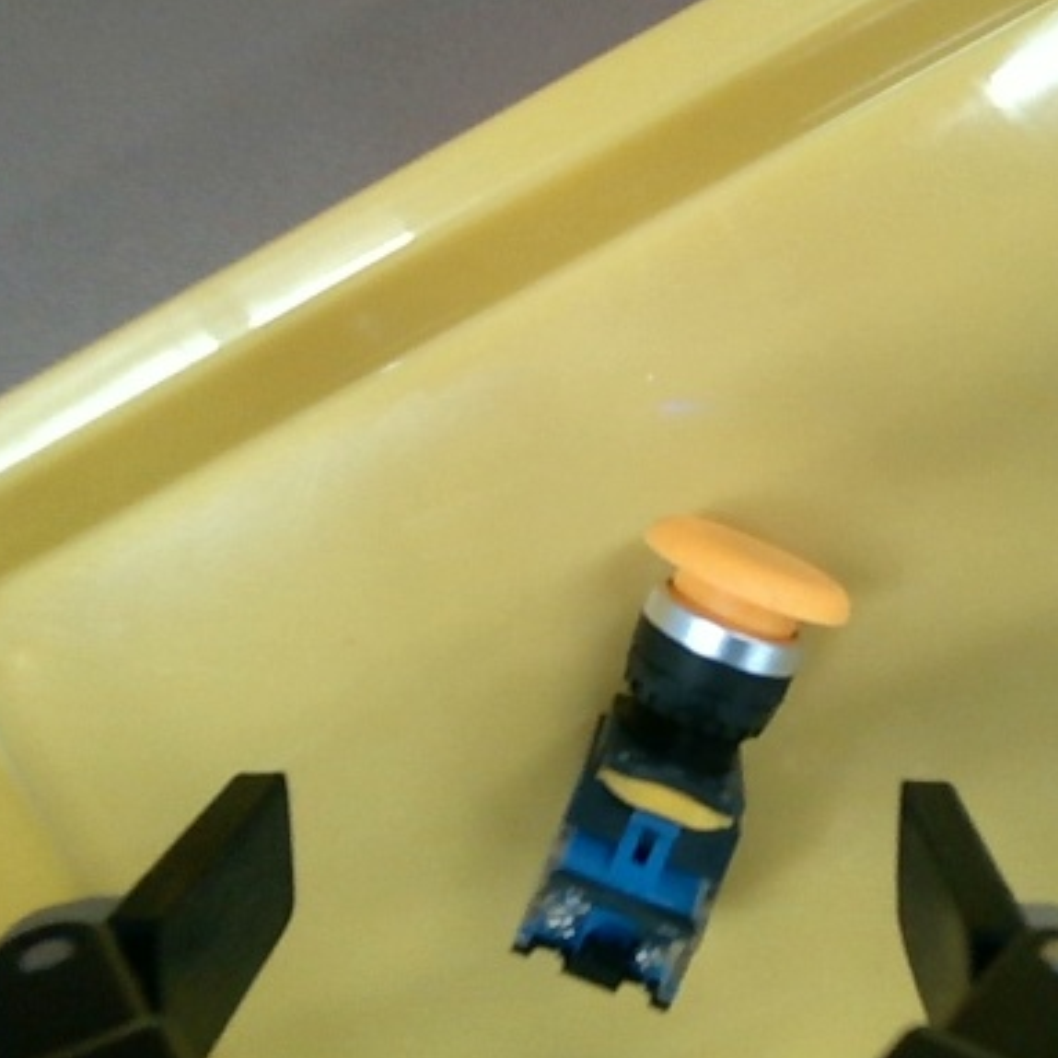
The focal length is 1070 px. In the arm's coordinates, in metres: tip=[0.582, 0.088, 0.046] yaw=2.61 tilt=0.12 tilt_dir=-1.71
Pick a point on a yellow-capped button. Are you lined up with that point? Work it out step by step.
Yellow-capped button: pixel (689, 761)
Going straight down, the gripper lands at: (614, 784)
Offset right in the image ≈ 0.012 m
Offset up in the image ≈ 0.002 m
Image right, in the arm's axes = (cos(yaw), sin(yaw)) = (cos(2.61), sin(2.61)) = (-0.862, 0.507)
Image up, in the arm's axes = (-sin(yaw), cos(yaw)) = (-0.507, -0.862)
Move = offset right · image right + offset up · image up = 0.012 · (-0.862, 0.507) + 0.002 · (-0.507, -0.862) = (-0.011, 0.004) m
Goal = tip + move = (0.582, 0.088) + (-0.011, 0.004) = (0.571, 0.092) m
Length of the move = √((-0.011)² + 0.004²) = 0.012 m
Lined up (within 0.02 m)? 0.012 < 0.02, so yes
